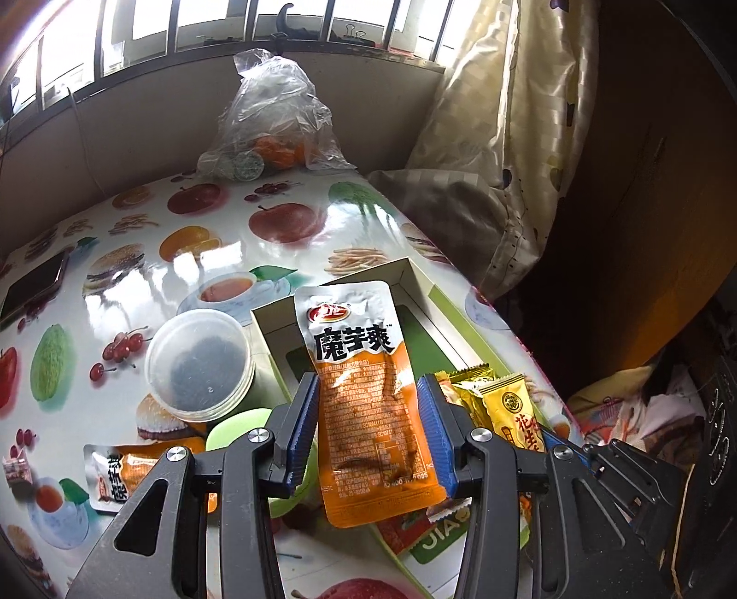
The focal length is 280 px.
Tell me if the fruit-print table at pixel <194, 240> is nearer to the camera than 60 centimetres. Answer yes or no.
Yes
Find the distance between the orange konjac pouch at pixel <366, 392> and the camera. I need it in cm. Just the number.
12.4
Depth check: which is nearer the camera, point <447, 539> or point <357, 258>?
point <447, 539>
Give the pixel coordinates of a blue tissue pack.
No blue tissue pack in view
